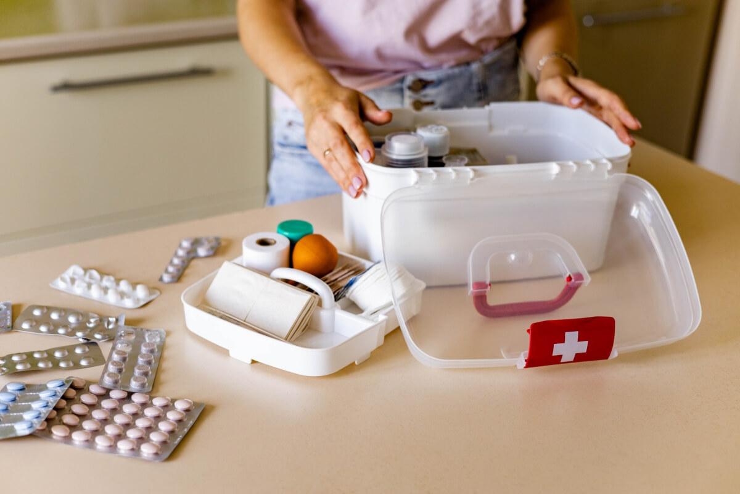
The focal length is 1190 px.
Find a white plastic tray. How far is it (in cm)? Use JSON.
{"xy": [309, 344], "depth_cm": 117.5}
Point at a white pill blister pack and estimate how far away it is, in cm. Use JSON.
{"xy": [121, 422], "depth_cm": 107.1}
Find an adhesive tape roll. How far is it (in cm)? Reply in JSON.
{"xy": [266, 252], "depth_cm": 122.5}
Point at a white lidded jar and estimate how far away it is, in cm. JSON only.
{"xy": [404, 150], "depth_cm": 125.0}
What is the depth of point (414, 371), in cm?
116.3
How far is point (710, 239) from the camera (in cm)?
141.4
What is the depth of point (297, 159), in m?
1.63
